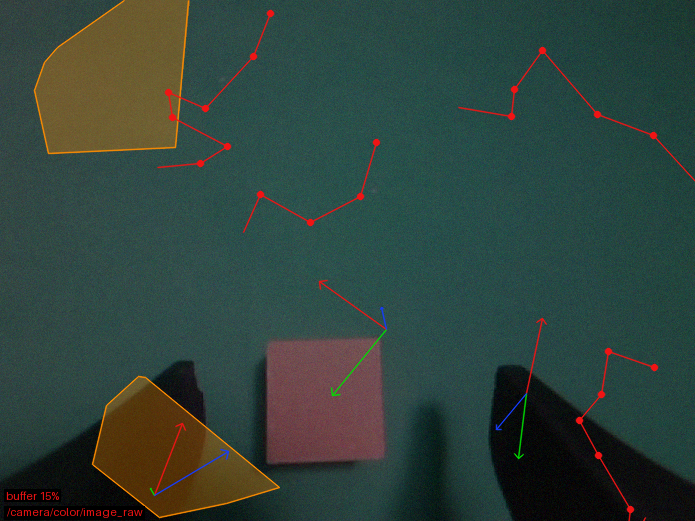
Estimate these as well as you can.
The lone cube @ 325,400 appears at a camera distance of 5.7 inches.
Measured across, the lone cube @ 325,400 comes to 1.3 inches.
